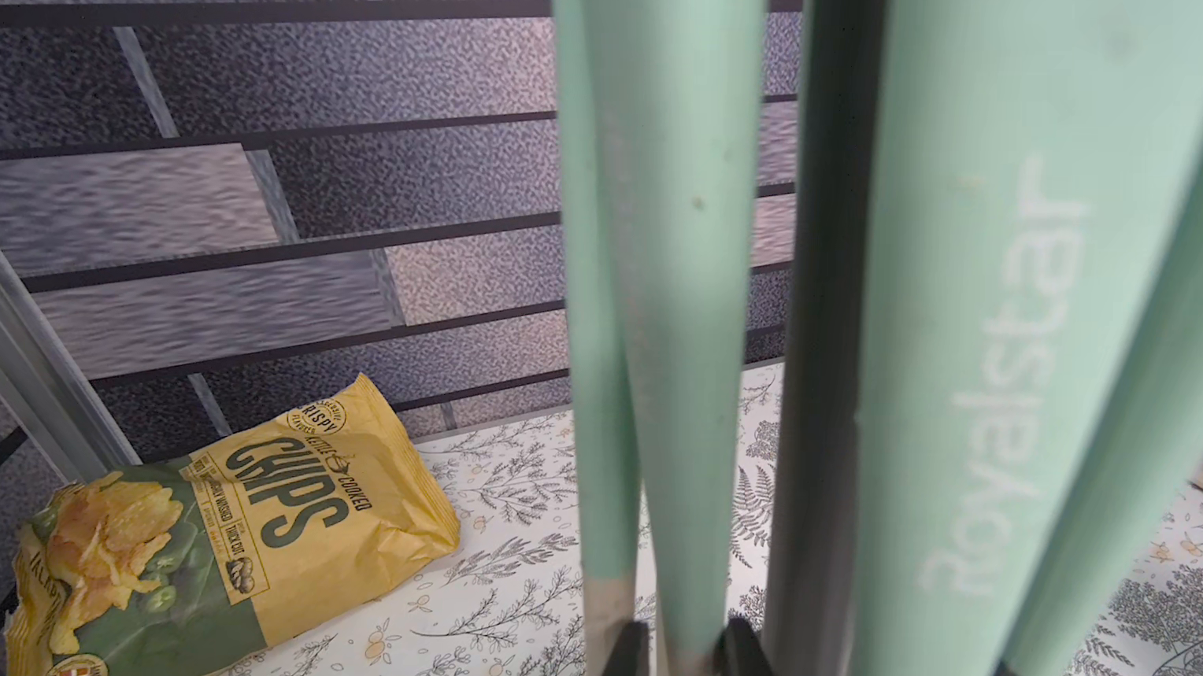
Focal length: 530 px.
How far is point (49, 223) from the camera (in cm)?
41.9
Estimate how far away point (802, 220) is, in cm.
8.1
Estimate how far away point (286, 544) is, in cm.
37.5
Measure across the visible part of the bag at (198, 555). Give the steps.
Actual size: about 15.3 cm
Edges: (153, 464), (248, 654)
Size in the image = sqrt((248 - 153)^2 + (654 - 464)^2) = 212 px
